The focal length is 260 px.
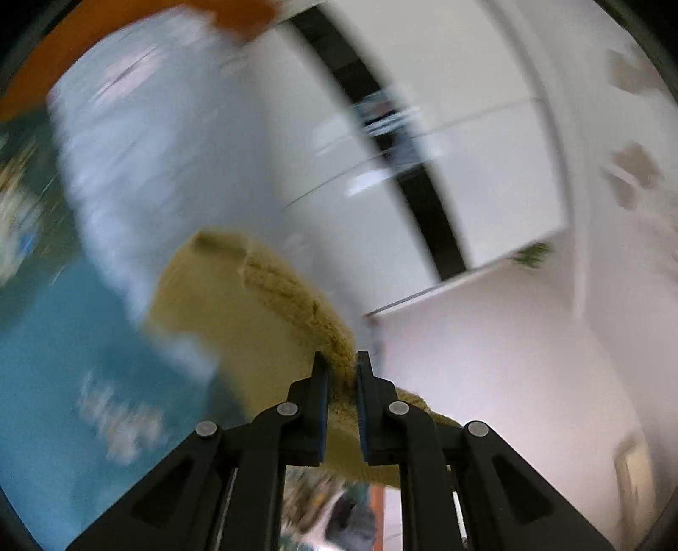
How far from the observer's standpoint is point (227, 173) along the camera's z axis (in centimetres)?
62.3

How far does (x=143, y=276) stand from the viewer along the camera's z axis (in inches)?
13.96

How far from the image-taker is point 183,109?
0.39m

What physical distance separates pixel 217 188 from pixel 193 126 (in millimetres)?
175

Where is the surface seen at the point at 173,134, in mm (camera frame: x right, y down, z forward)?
(-331, -305, 382)

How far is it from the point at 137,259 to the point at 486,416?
81.24 inches

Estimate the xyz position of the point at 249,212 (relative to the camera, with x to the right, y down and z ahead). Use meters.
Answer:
(-0.265, -0.220, 0.740)

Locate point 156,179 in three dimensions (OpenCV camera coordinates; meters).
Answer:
(-0.338, -0.197, 0.371)

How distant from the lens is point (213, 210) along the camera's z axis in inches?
21.93

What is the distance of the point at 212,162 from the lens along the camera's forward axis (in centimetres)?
54.9

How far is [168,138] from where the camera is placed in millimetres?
375

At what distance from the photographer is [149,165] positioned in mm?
347

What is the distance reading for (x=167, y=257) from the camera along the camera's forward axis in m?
0.41

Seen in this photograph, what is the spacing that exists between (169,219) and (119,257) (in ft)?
0.44

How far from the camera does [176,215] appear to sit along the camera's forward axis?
0.43 metres

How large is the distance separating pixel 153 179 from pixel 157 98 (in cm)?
16.4
